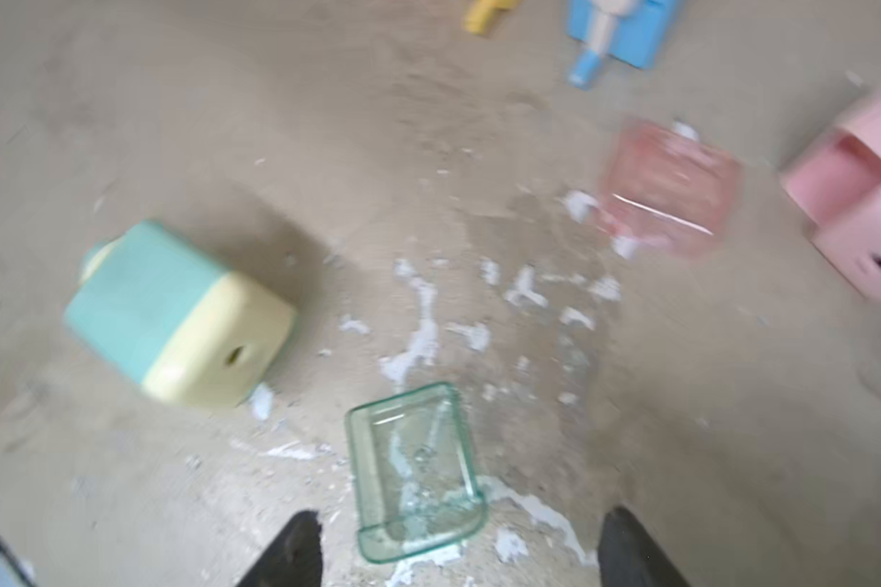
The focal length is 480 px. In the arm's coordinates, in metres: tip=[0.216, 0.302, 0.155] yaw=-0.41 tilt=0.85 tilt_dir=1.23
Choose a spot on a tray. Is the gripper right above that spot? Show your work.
Tray: at (416, 473)
Going straight down, the gripper lands at: (480, 498)
Offset right in the picture ≈ -0.031 m
Offset up in the picture ≈ 0.009 m
Picture right, in the arm's axes = (cos(yaw), sin(yaw)) = (cos(-0.41), sin(-0.41)) = (0.917, -0.399)
Picture up, in the arm's axes = (-sin(yaw), cos(yaw)) = (0.399, 0.917)
Move = offset right × picture right + offset up × picture up = -0.031 × (0.917, -0.399) + 0.009 × (0.399, 0.917) = (-0.025, 0.021) m
Target = tip + move = (0.216, 0.302) + (-0.025, 0.021) = (0.191, 0.323) m
Distance to move = √((-0.025)² + 0.021²) = 0.033 m
Lined up (within 0.02 m)? 0.033 ≥ 0.02, so no
